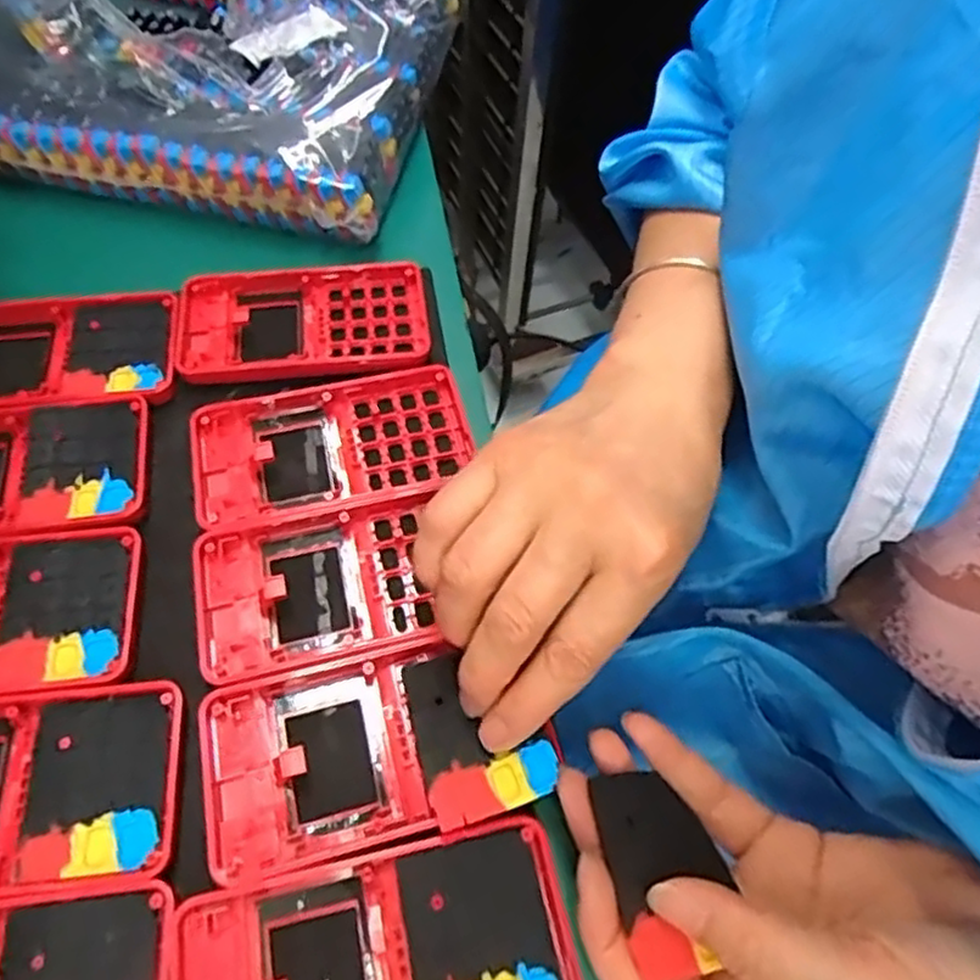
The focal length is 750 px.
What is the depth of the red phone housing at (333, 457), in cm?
33.7
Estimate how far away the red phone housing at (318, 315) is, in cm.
37.8
